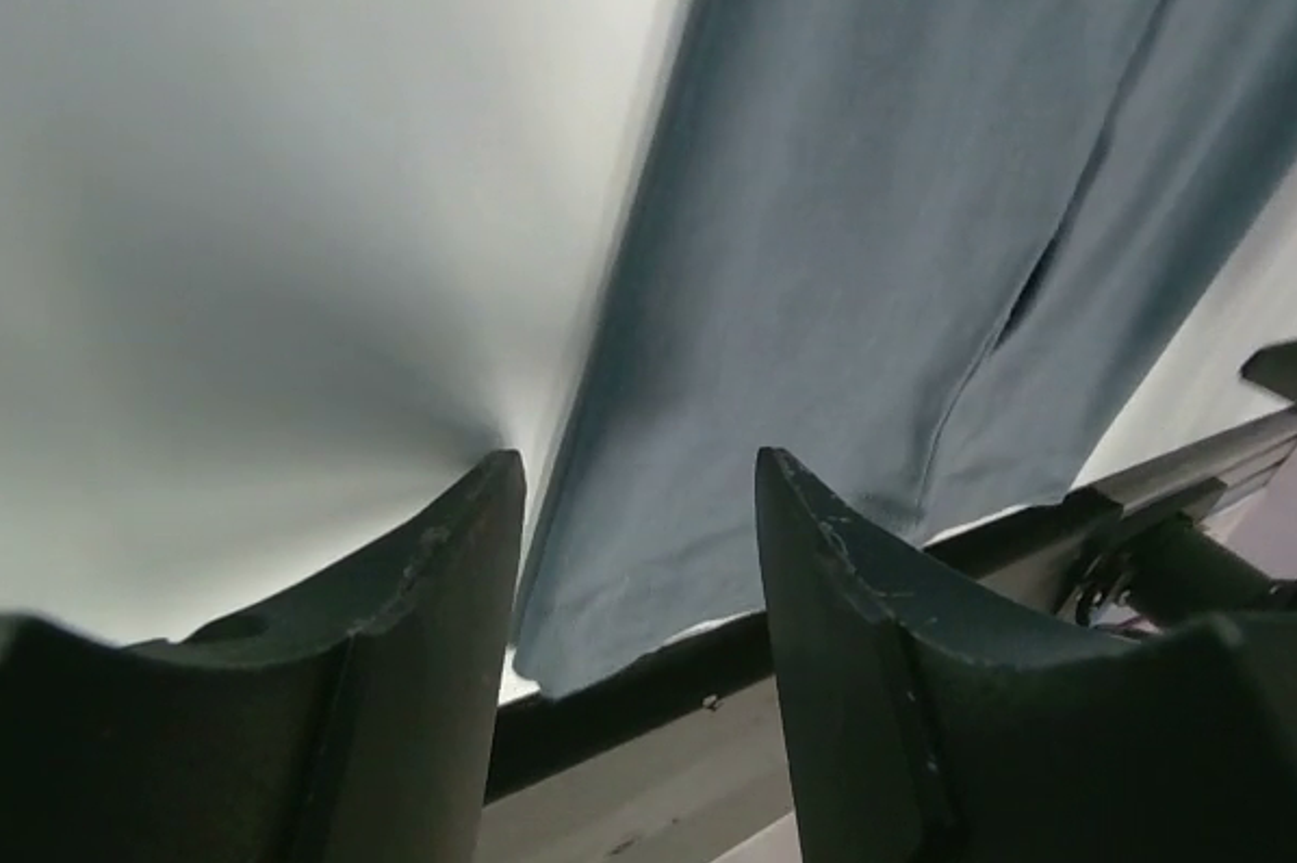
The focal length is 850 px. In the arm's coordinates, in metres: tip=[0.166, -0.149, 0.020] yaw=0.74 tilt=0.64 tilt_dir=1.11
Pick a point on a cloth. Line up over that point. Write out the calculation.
Cloth: at (996, 89)
Going straight down, the gripper lands at: (613, 437)
Gap right in the image ~ 0.091 m
Gap up in the image ~ 0.044 m
Image right, in the arm's axes = (cos(yaw), sin(yaw)) = (cos(0.74), sin(0.74)) = (0.738, 0.674)
Image up, in the arm's axes = (-sin(yaw), cos(yaw)) = (-0.674, 0.738)
Move = gap right * image right + gap up * image up = 0.091 * (0.738, 0.674) + 0.044 * (-0.674, 0.738) = (0.038, 0.094) m
Target = tip + move = (0.166, -0.149) + (0.038, 0.094) = (0.204, -0.055) m
Length of the move = sqrt(0.038**2 + 0.094**2) = 0.101 m
Lined up before the move (within 0.02 m)? 0.101 >= 0.02, so no
